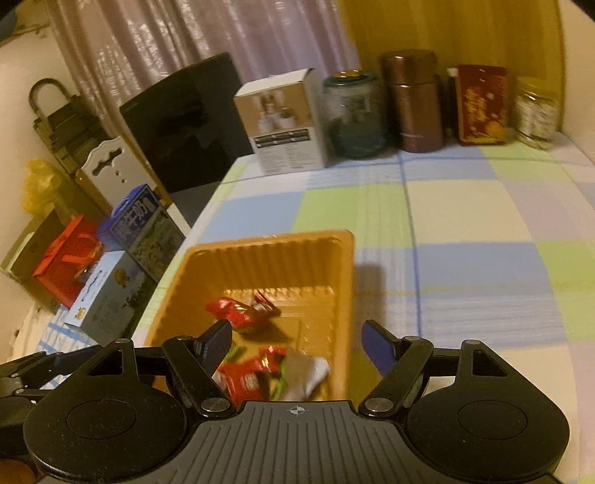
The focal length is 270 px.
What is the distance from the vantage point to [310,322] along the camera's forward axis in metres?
0.305

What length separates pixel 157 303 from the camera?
397 mm

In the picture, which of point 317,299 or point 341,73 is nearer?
point 317,299

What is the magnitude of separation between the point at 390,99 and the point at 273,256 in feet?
1.246

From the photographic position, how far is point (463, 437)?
0.041 meters

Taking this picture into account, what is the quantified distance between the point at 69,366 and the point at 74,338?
39.96 inches

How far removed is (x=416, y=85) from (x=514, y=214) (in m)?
0.273

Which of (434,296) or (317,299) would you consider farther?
(317,299)

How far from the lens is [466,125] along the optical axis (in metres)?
0.410

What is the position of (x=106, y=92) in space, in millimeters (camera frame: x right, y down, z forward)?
(-1323, -1154, 1364)

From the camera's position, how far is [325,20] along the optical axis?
37.57 inches

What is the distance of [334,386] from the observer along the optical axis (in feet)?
0.606

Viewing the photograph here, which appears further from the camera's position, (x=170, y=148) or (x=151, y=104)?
(x=170, y=148)

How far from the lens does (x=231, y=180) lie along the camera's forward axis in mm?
603

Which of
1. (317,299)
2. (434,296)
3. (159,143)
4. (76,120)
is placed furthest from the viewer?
(76,120)

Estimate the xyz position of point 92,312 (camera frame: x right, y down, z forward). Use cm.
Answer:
(-53.7, 14.6, 58.6)

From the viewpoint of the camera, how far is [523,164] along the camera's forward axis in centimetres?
36.2

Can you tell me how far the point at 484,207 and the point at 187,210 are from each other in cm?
93.6

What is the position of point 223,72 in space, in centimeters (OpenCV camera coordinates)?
(-22.7, -59.0, 72.4)

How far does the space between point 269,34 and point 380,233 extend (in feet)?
4.326

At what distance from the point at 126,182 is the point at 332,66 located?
3.855 feet

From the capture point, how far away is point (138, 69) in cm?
122.0

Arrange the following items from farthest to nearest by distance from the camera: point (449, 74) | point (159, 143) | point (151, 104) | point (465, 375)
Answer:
point (159, 143) → point (151, 104) → point (449, 74) → point (465, 375)
